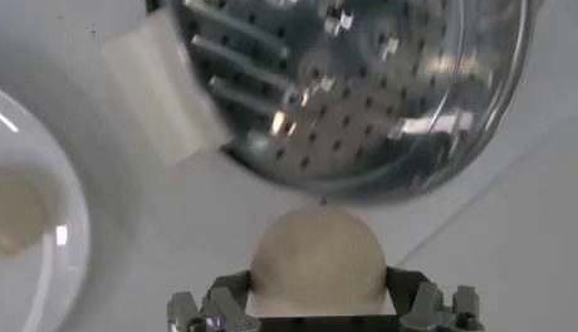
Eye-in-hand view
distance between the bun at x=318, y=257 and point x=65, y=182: 0.273m
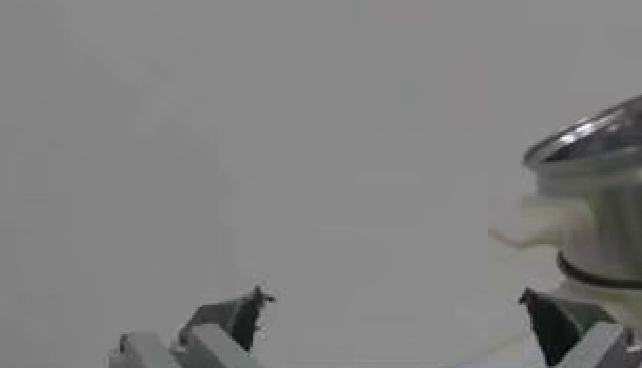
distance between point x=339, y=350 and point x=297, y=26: 0.342m
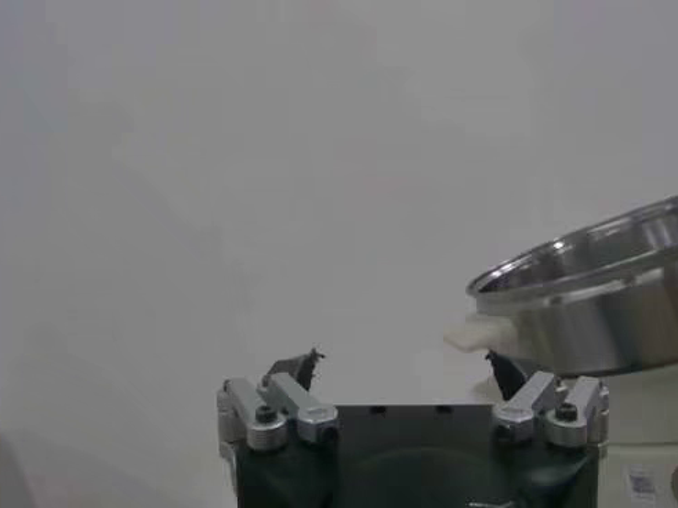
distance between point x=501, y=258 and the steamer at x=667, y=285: 0.482m
